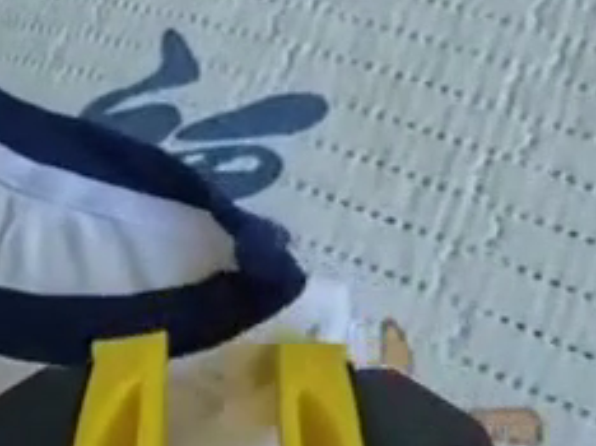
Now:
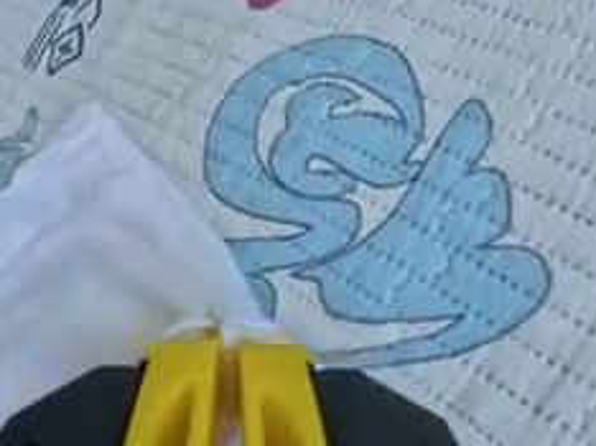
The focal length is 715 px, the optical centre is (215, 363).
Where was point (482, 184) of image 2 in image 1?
out of view
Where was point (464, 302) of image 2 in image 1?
out of view
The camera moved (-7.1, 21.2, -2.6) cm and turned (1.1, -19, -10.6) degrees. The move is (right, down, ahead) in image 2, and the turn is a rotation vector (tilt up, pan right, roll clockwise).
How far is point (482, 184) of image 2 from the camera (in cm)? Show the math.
In image 1: out of view, so can't triangulate
Estimated depth: about 20.8 cm
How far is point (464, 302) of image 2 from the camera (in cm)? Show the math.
In image 1: out of view, so can't triangulate
Estimated depth: about 20.4 cm
